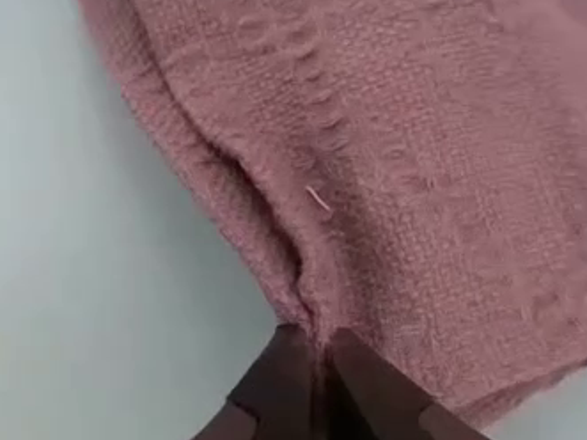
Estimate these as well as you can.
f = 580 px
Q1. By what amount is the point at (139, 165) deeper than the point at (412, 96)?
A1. 0.022 metres

